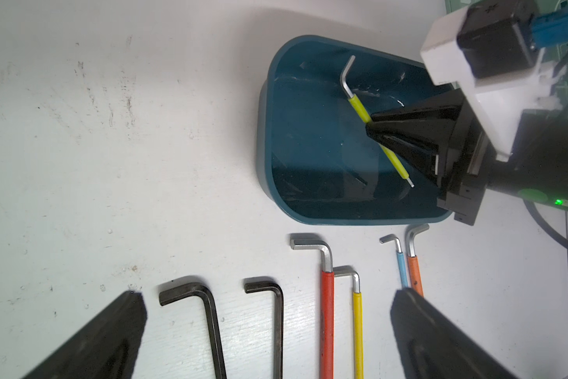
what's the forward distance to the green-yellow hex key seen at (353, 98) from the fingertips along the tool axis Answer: ~20.6 centimetres
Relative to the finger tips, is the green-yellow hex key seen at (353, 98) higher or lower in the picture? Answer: higher
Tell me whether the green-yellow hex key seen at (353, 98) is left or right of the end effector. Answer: right
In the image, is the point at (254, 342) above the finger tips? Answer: no
